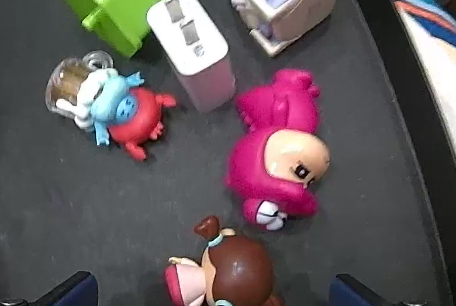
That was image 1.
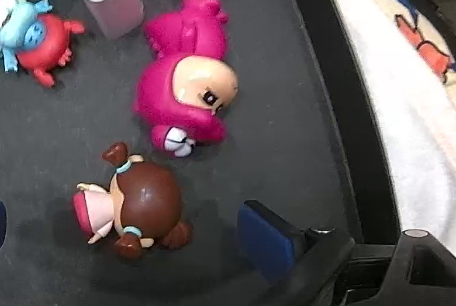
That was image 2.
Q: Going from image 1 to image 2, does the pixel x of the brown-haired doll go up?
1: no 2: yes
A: 1
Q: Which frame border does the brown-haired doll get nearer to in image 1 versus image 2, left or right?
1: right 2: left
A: 1
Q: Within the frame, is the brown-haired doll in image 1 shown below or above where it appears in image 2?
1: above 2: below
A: 2
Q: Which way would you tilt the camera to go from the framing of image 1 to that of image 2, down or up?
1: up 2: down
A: 2
